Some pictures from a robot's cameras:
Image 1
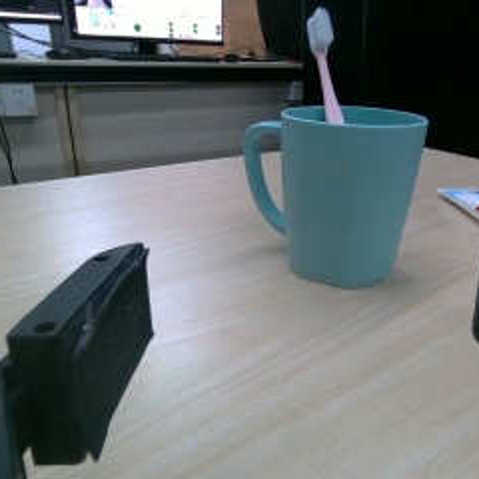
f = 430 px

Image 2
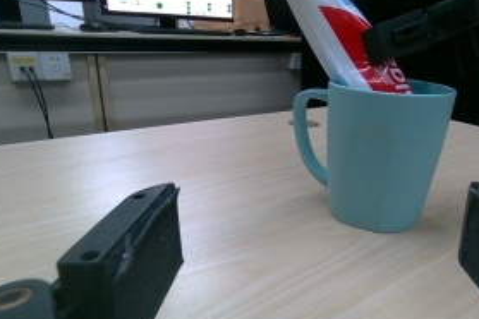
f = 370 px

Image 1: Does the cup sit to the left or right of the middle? right
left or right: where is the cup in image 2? right
